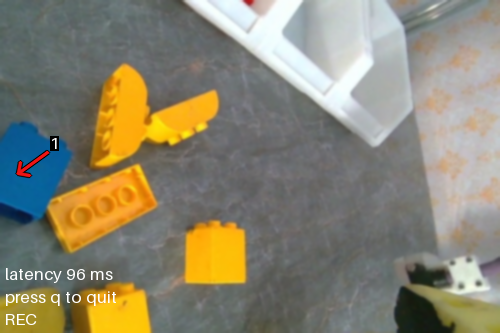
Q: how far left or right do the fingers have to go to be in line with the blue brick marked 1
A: 3.9 inches left
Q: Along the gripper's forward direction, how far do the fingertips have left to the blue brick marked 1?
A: 3.0 inches
